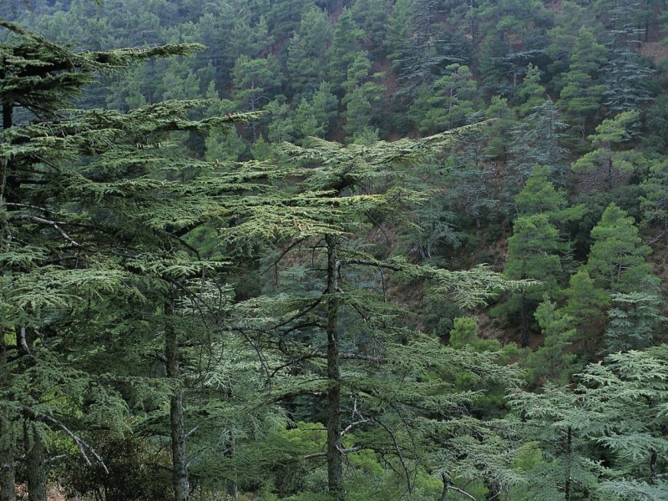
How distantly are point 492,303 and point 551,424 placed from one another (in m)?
17.3

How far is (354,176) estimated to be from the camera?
24.8 feet

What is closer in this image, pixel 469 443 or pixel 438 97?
pixel 469 443

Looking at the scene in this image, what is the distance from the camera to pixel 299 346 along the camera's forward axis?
8351mm

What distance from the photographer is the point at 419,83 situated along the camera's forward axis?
41.7 m

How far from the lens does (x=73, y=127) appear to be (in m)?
5.62

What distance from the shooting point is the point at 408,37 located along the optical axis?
45.1 metres

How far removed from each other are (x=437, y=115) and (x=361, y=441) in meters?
28.8

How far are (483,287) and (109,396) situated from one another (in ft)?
16.5

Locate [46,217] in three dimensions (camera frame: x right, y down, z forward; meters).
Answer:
(-3.51, -0.40, 6.45)

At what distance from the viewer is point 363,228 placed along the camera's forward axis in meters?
7.23

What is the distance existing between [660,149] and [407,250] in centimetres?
1411

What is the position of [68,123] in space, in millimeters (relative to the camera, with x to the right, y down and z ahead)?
(-2782, -1336, 5550)

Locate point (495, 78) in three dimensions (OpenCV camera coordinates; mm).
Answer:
(11300, -12067, 37546)

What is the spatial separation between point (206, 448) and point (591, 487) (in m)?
7.81

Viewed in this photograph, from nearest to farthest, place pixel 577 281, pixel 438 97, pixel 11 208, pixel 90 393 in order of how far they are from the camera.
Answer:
pixel 90 393
pixel 11 208
pixel 577 281
pixel 438 97

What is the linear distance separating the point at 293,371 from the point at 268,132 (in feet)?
117

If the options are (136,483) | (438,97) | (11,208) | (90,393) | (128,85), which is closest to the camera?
(90,393)

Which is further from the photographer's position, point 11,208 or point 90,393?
point 11,208

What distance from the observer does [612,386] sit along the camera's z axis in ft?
36.8

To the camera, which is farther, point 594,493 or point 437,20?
point 437,20

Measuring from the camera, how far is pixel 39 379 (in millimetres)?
4740

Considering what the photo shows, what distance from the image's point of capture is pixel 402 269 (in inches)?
300
